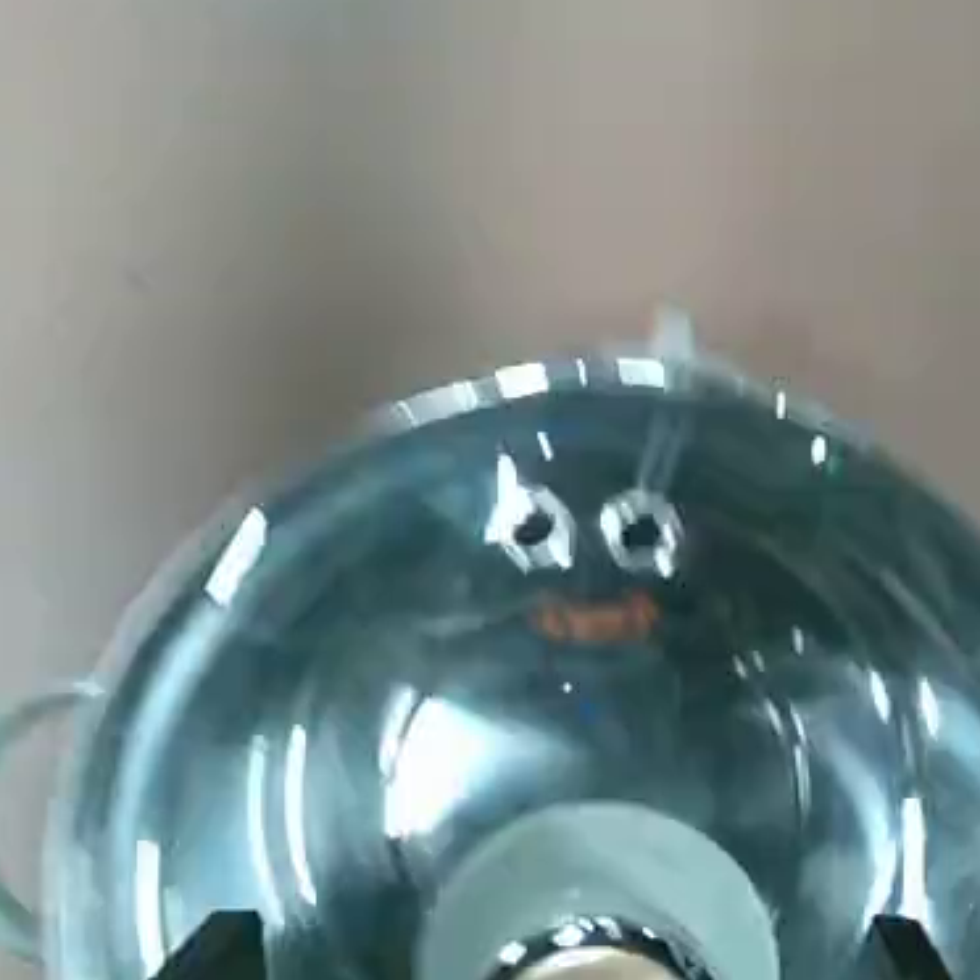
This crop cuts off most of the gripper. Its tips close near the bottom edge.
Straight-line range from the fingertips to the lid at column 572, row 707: 3 in.
